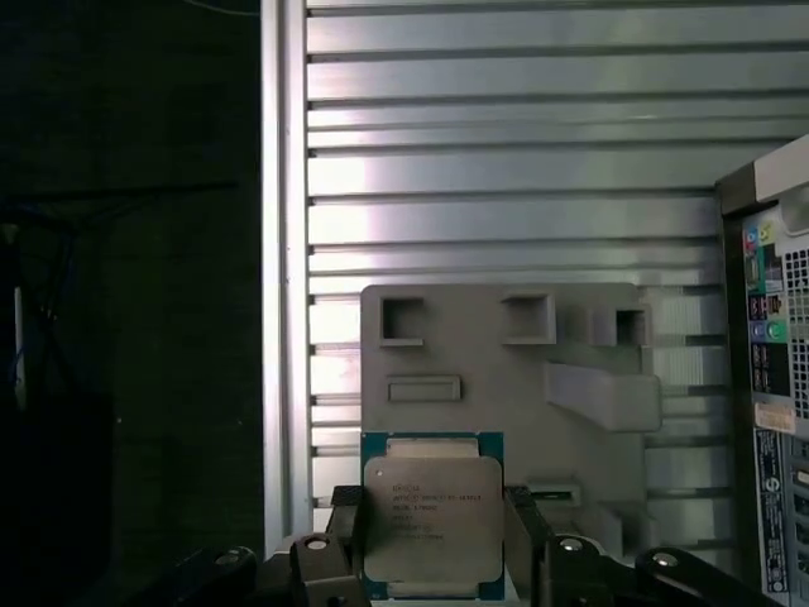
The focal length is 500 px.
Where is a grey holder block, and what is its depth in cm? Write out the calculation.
Pixel: (622, 404)
Opposite edges: (599, 426), (606, 372)
Size in the image = sqrt((606 - 599)^2 + (426 - 372)^2) = 54 px
Physical size ≈ 2.9 cm
Depth = focal length * physical size / size in the image = 500 * 2.9 / 54 = 26.9 cm
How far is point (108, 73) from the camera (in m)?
1.264
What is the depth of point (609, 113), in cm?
40.6
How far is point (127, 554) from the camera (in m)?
1.197
